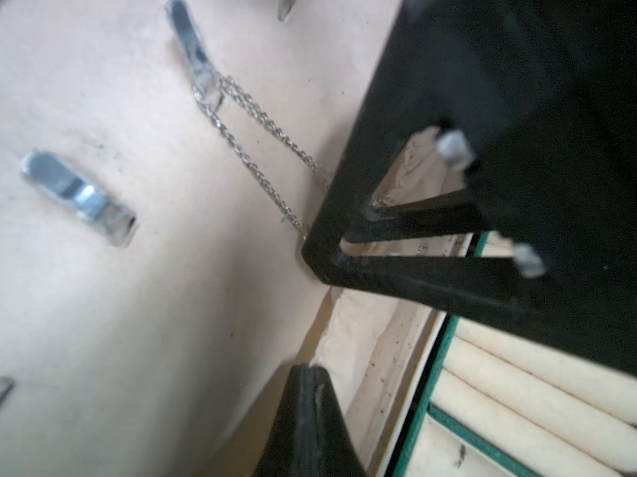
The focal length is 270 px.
[request] What is the depth value of point x=180, y=204?
[reply] roughly 7.0 cm
[request] What's the z-distance of point x=338, y=74 from the camera?
[reply] roughly 9.8 cm
[request] Between point x=5, y=262 and point x=208, y=235, what's closest to the camera?
[reply] point x=5, y=262
[request] State how much farther from the camera point x=204, y=229 is than point x=59, y=50.
[reply] roughly 2.4 cm
[request] How far would I have to move to get from point x=180, y=204 to point x=338, y=74 in a straight line?
[reply] roughly 7.1 cm
[request] Tell me the distance from the camera to point x=226, y=209.
[reply] roughly 7.8 cm
[request] distance between point x=208, y=235 and point x=59, y=50?
[reply] roughly 4.7 cm
